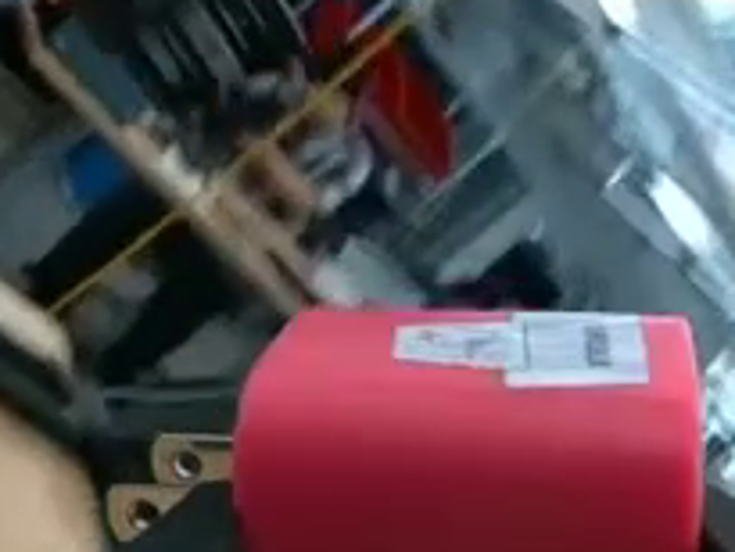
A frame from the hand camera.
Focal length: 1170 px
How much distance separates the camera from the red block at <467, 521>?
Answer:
Around 0.3 ft
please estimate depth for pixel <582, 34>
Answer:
Around 14.7 ft
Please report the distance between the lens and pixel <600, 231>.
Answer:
Around 14.5 ft
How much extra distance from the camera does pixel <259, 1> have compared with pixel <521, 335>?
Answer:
Around 0.9 ft
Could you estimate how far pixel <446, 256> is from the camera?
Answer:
Around 14.7 ft
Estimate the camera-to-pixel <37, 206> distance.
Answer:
Around 8.8 ft
